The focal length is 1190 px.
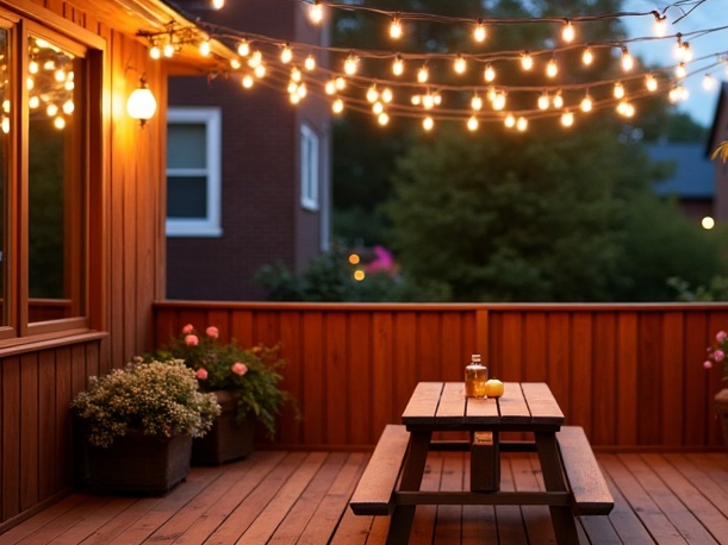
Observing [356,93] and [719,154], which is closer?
[719,154]

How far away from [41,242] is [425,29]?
23.2m

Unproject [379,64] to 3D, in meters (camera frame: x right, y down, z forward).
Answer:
(0.36, -4.66, 26.96)

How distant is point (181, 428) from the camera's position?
678 cm

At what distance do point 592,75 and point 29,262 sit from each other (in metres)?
18.8

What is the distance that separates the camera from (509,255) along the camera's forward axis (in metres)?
19.7

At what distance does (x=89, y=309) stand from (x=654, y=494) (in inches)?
139

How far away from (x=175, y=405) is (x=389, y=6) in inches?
888

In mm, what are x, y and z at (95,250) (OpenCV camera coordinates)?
(-1598, -130, 7324)

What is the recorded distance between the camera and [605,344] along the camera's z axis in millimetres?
8413

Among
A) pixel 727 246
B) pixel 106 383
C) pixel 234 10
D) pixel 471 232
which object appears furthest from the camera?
pixel 727 246

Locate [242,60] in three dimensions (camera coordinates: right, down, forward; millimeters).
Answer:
(-816, -1440, 8227)

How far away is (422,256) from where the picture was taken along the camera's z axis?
2030 centimetres

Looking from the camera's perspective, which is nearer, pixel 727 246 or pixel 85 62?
pixel 85 62

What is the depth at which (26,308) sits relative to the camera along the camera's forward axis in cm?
634

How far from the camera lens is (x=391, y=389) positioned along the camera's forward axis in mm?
8537

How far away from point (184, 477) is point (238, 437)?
0.86m

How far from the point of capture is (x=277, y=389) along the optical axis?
8355 millimetres

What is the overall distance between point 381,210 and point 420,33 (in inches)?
296

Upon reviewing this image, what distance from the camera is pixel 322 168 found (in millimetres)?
17496

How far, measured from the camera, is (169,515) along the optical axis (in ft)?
20.7

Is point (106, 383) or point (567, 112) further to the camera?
point (567, 112)

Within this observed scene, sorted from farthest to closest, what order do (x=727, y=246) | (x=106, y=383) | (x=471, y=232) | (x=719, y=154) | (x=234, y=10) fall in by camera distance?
(x=727, y=246)
(x=471, y=232)
(x=234, y=10)
(x=106, y=383)
(x=719, y=154)
